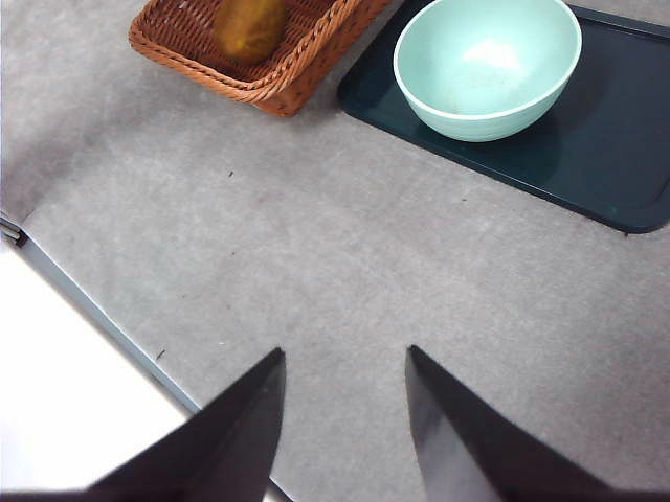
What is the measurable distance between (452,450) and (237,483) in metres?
0.04

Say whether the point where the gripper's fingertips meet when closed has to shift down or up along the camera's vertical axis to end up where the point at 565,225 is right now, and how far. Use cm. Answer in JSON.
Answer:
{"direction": "up", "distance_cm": 4.6}

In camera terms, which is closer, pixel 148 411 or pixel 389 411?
pixel 389 411

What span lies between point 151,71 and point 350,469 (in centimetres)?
43.3

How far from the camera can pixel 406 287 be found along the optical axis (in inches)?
12.71

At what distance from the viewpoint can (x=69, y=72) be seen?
0.53m

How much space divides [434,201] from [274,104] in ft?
0.51

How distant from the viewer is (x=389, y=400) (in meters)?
0.29

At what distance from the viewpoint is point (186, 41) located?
462mm

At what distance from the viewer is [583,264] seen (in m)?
0.30

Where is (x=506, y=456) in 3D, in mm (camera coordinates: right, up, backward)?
(25, -32, -73)

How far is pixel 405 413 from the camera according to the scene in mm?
290

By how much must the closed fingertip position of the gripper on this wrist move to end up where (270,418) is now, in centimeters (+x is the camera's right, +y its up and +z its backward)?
(-1.7, -0.8, 1.9)

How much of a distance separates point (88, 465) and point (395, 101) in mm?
356

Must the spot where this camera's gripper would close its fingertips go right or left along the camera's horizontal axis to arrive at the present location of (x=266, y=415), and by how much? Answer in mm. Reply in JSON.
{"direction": "left", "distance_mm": 17}

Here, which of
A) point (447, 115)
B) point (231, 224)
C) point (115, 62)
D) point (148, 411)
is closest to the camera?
point (447, 115)

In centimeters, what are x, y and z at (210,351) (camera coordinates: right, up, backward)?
(-9.6, -7.4, -34.2)

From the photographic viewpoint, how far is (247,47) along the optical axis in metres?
0.41

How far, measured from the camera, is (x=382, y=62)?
0.41m

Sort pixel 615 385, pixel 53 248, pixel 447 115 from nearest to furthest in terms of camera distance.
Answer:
pixel 615 385, pixel 447 115, pixel 53 248

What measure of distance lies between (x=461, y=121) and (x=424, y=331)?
13.8 centimetres

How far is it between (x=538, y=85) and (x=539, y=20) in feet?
0.14

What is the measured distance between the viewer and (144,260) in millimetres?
393

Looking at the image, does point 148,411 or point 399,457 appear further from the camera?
point 148,411

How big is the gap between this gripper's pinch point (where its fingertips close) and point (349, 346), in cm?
19.6

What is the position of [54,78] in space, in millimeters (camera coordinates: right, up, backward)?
(-326, 193, -535)

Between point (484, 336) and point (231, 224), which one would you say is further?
point (231, 224)
